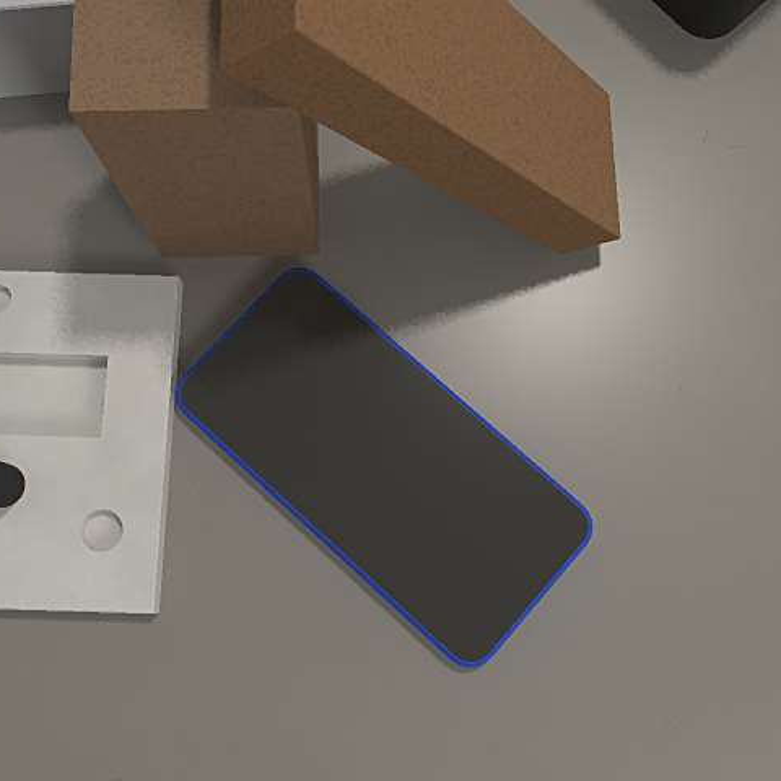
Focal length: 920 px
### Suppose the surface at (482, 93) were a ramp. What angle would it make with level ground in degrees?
51 deg

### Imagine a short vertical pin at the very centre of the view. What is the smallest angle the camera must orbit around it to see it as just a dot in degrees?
12 deg

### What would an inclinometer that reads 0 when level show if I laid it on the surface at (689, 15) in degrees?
90 deg

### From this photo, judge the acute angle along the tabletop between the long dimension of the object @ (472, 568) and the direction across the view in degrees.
42 deg

